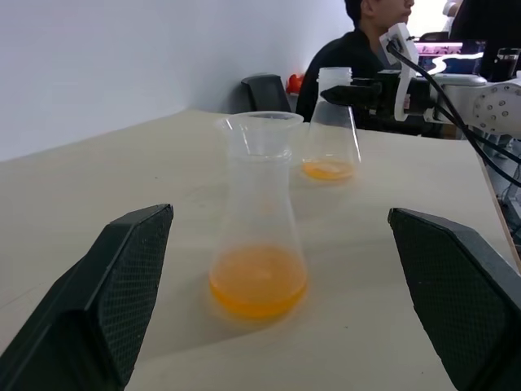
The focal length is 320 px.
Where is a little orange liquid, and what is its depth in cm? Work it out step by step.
Location: (324, 170)
Opposite edges: (302, 169), (354, 169)
Size in pixels = 354 - 302 = 52 px
Actual size ~ 8.0 cm
Distance = focal length * actual size / size in pixels = 320 * 8.0 / 52 = 49.2 cm
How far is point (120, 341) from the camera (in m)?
0.07
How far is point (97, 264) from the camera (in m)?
0.06
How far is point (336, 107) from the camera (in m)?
0.45
